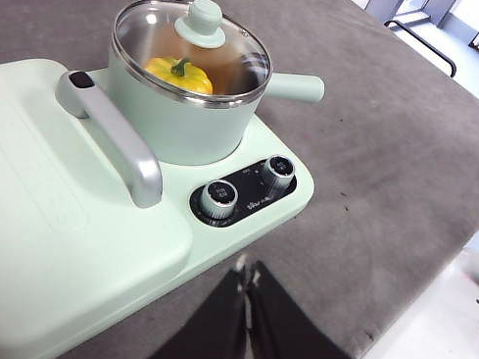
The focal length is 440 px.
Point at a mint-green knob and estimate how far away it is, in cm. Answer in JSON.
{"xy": [198, 27], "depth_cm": 40.7}
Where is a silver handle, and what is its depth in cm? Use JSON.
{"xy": [80, 96], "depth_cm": 36.7}
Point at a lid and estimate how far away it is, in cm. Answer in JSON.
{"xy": [192, 76], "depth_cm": 45.2}
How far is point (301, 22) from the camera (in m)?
0.873
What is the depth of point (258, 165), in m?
0.479
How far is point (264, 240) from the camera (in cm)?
48.7
